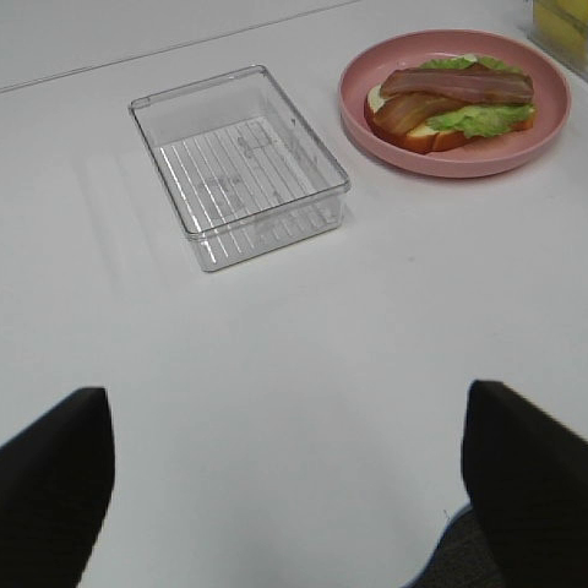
Please give distance of the bread slice located at (x=423, y=140) from the lettuce located at (x=477, y=119). Tell me briefly.
=> About 5.2 cm.
Please tell me how long the sandwich located at (x=441, y=104) is. Tell me briefly.
=> Maybe 15.2 cm.
Need the lettuce located at (x=477, y=119)'s length. Answer in a sentence.
=> I'd put the lettuce located at (x=477, y=119) at 8.9 cm.
